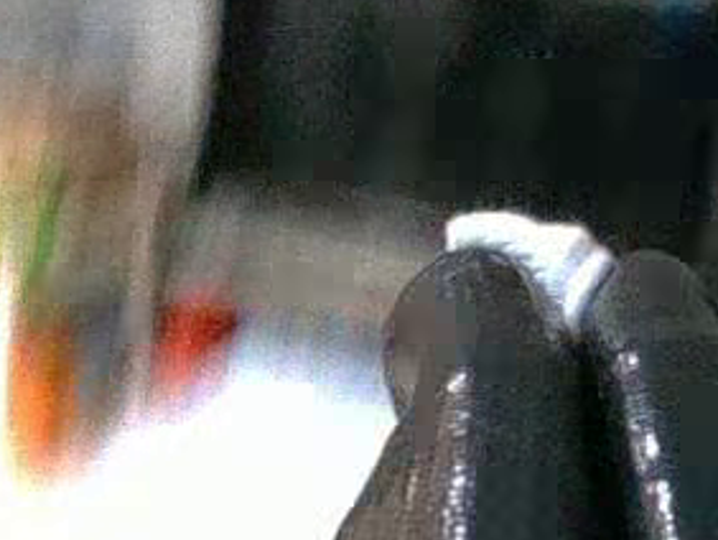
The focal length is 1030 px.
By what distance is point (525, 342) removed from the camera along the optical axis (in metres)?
0.07

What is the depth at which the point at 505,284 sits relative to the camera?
0.275 ft

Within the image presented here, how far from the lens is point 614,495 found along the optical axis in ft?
0.21

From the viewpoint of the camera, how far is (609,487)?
0.07 metres

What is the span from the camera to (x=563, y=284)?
90 mm

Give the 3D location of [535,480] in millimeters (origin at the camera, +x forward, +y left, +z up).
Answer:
(62, -11, -13)

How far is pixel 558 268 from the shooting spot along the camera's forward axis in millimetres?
92

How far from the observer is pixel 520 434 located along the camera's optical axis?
65 mm

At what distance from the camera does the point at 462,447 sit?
0.211ft

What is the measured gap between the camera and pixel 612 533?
6.3cm
